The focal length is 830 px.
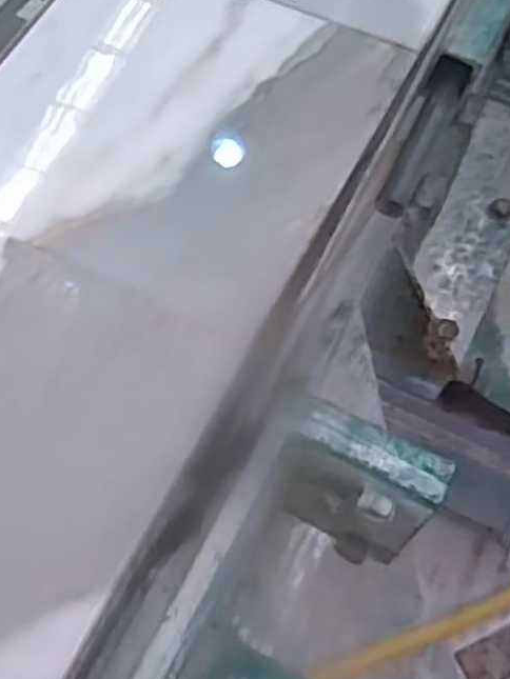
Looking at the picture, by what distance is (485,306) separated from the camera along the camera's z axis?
98.0cm

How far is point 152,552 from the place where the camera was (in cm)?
56.2

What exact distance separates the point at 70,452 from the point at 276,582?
0.785m

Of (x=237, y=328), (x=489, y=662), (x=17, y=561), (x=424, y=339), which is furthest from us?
(x=489, y=662)

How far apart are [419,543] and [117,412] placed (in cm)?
83.6

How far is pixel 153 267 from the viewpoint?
1.997ft

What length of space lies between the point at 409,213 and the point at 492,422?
1.081 feet

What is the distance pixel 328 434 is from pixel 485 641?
0.782 m

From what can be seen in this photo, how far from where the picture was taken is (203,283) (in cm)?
60.1

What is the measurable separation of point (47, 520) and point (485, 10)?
1.779ft

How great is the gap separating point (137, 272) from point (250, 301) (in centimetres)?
8.7

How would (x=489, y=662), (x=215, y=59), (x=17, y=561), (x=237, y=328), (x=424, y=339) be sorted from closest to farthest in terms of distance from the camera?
(x=17, y=561)
(x=237, y=328)
(x=215, y=59)
(x=424, y=339)
(x=489, y=662)

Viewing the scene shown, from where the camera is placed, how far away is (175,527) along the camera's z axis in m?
0.579

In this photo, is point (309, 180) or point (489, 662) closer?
point (309, 180)

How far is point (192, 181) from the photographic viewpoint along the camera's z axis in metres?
0.636

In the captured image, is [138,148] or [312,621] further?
[312,621]

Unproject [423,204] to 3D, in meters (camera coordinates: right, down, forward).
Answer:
(0.159, -0.129, 0.811)

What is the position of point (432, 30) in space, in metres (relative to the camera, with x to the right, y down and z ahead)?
(0.145, -0.255, 0.700)

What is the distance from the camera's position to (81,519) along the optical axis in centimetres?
53.3

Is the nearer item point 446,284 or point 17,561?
point 17,561

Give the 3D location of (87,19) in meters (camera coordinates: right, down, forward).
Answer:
(-0.142, -0.272, 0.697)

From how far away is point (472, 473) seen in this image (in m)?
1.069

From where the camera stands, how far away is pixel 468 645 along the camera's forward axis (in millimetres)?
1229
